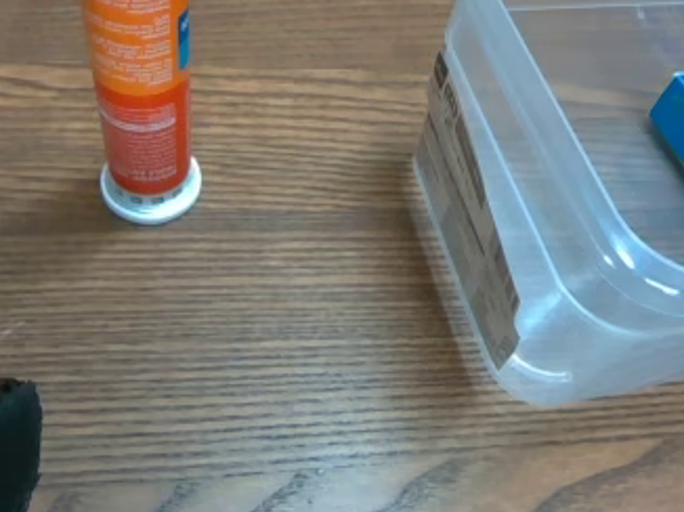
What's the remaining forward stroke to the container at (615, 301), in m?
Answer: 0.060 m in the pointing direction.
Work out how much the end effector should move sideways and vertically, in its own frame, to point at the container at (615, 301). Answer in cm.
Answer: Move the gripper 6.0 cm right and 2.4 cm down.
